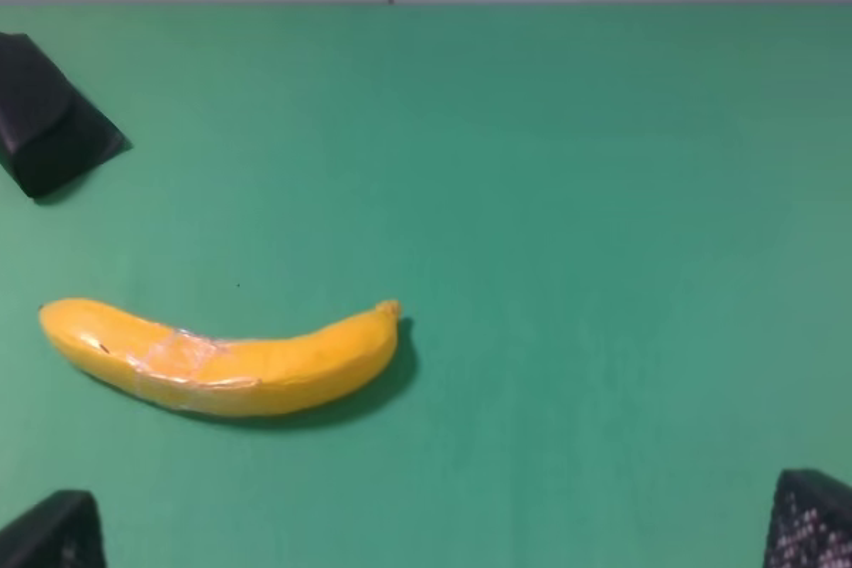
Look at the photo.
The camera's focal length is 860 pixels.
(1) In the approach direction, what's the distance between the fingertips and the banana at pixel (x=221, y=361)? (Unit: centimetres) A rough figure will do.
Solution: Approx. 26 cm.
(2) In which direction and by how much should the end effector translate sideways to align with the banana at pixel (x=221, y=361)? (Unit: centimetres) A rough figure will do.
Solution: 8 cm to the left.
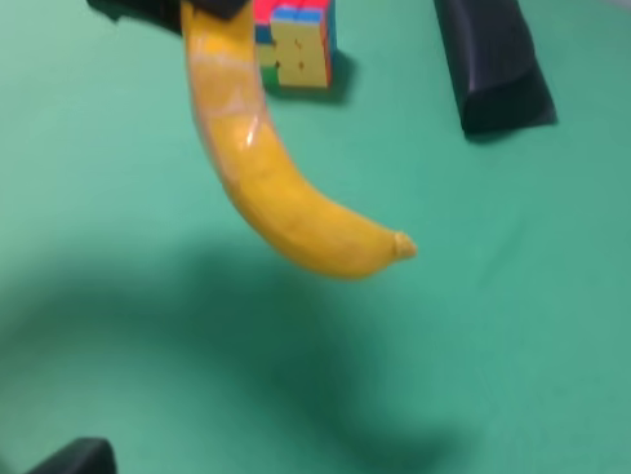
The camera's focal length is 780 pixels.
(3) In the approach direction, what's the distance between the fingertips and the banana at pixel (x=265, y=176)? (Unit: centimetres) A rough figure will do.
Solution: Approx. 23 cm.
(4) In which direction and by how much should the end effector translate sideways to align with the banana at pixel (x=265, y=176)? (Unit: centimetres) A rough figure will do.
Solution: 5 cm to the left.
